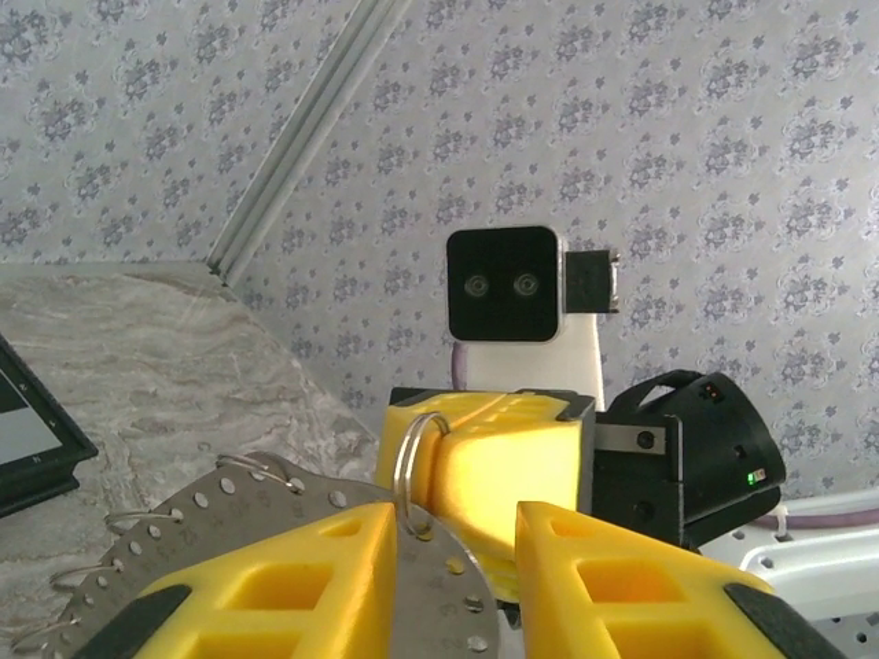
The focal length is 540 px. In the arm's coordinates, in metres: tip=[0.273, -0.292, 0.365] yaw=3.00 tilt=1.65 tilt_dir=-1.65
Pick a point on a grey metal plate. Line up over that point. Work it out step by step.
Grey metal plate: at (431, 625)
Going straight down, the gripper lands: below the picture
Gap right in the picture ≈ 0.012 m
Gap up in the picture ≈ 0.005 m
Picture right, in the arm's axes = (cos(yaw), sin(yaw)) = (cos(3.00), sin(3.00)) = (-0.990, 0.141)
Picture up, in the arm's axes = (-sin(yaw), cos(yaw)) = (-0.141, -0.990)
Move = gap right * picture right + gap up * picture up = 0.012 * (-0.990, 0.141) + 0.005 * (-0.141, -0.990) = (-0.013, -0.003) m
New position = tip + move = (0.273, -0.292) + (-0.013, -0.003) = (0.260, -0.295) m
Distance to move = sqrt((-0.013)^2 + (-0.003)^2) = 0.013 m
Lined up before moving (within 0.02 m)? 0.013 < 0.02, so yes
